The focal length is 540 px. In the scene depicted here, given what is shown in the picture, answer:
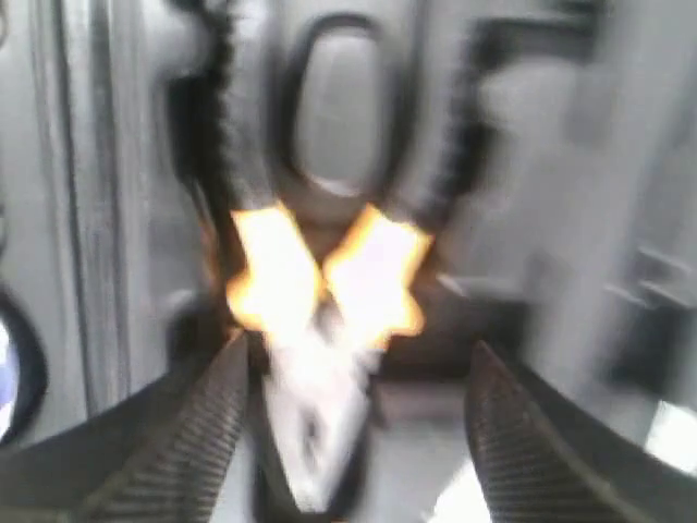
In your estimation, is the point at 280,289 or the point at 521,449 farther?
the point at 280,289

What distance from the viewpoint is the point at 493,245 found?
128mm

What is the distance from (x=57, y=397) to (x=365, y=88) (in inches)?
3.81

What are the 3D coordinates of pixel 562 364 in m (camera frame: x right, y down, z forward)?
(0.057, 0.033, 0.144)

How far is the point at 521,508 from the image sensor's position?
0.288 ft

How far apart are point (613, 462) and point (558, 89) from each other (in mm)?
77

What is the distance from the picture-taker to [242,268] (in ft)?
0.389

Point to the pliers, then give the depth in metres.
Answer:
(328,286), 0.124 metres

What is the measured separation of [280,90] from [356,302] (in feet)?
0.166

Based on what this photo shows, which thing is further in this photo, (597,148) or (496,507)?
(597,148)

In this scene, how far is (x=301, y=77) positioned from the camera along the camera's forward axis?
0.109 m

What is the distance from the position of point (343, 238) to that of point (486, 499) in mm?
60

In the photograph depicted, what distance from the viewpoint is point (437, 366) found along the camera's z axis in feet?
0.447

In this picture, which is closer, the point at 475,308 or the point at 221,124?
the point at 221,124

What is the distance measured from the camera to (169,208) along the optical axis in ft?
0.363

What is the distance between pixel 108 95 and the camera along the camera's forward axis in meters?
0.101

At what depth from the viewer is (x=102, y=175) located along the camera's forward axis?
0.106 metres

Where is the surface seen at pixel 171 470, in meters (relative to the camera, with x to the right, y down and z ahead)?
(-0.024, 0.031, 0.074)
